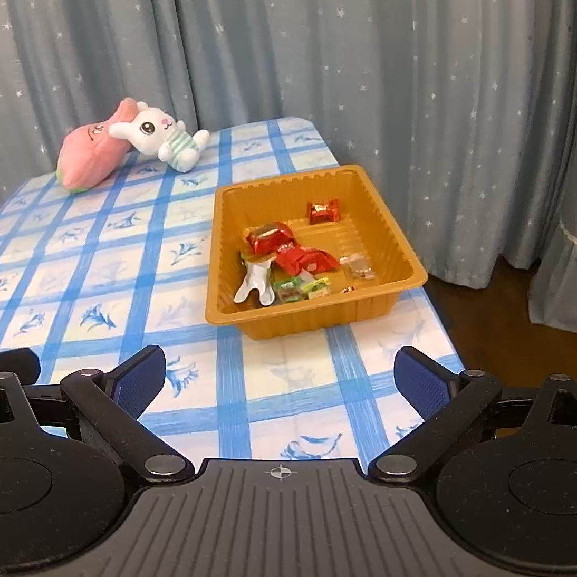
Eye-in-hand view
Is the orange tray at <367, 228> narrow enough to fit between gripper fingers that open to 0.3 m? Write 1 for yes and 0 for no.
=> 1
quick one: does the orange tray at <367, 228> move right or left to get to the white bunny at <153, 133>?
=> left
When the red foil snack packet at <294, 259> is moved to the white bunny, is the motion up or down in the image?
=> up
